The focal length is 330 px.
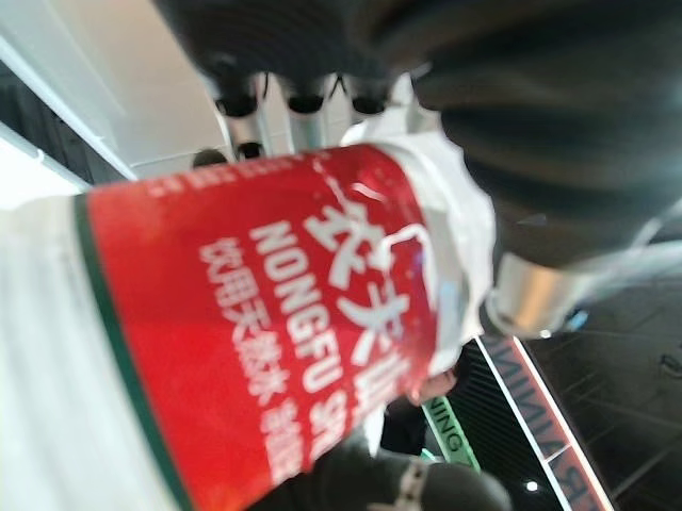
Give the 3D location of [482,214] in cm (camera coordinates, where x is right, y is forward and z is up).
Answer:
(3.7, 9.3, 1.7)

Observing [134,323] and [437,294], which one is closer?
[134,323]

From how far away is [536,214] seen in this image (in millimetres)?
69

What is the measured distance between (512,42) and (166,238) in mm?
66

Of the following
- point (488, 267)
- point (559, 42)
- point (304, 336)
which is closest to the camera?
point (559, 42)

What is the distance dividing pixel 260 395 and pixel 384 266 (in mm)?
39

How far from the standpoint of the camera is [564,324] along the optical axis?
9.6cm

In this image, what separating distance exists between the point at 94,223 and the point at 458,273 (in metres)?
0.084

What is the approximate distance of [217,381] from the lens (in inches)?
2.39

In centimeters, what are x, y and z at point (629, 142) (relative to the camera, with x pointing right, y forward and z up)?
(4.3, 5.1, 2.0)

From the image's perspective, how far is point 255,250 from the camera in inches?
2.70

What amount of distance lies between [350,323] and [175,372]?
0.116 ft

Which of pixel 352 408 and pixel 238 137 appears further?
pixel 238 137

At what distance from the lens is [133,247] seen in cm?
6.2

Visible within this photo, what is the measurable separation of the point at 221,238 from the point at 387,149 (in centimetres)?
5.0

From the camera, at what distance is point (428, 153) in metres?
0.093

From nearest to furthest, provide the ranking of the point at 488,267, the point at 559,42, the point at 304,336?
the point at 559,42
the point at 304,336
the point at 488,267

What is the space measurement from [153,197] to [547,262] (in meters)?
0.086

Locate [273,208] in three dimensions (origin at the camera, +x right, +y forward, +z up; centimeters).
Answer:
(-1.6, 7.2, 1.4)

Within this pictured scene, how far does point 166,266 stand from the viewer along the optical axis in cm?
6.2

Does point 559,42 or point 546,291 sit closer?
point 559,42

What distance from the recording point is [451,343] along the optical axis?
9.7 centimetres

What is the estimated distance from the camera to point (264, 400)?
6.5 cm
